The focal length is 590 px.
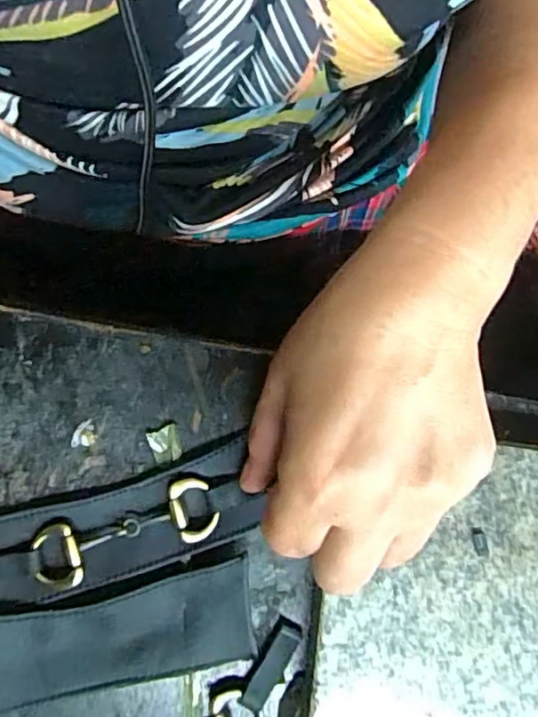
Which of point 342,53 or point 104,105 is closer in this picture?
point 342,53

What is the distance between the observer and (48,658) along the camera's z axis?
261 mm

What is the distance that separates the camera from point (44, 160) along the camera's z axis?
29.3 centimetres

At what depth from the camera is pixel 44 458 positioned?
0.261 metres

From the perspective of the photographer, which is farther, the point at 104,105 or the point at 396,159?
the point at 396,159

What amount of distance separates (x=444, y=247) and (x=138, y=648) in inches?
8.05

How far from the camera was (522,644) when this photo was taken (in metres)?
0.262

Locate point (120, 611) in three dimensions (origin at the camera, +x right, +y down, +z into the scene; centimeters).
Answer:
(-6.1, 10.3, 26.4)

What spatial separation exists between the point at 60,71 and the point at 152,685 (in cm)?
25.9

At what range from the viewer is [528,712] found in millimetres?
263

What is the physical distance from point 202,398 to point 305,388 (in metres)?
0.074

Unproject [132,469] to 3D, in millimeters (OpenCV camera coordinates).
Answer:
(-59, 46, 266)

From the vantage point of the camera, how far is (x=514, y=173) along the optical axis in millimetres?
210

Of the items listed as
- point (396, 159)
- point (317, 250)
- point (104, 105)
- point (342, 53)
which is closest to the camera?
point (342, 53)

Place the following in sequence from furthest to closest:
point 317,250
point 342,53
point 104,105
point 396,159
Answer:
1. point 317,250
2. point 396,159
3. point 104,105
4. point 342,53

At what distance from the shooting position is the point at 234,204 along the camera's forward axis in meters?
0.311

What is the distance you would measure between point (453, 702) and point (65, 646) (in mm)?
160

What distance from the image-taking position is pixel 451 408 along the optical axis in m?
0.207

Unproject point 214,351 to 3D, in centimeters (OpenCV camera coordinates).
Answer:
(-2.4, -0.5, 26.7)

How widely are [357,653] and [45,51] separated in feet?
0.893

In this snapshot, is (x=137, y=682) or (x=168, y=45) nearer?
(x=168, y=45)

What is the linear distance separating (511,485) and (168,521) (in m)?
0.146

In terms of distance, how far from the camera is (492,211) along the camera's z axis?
20.4 cm
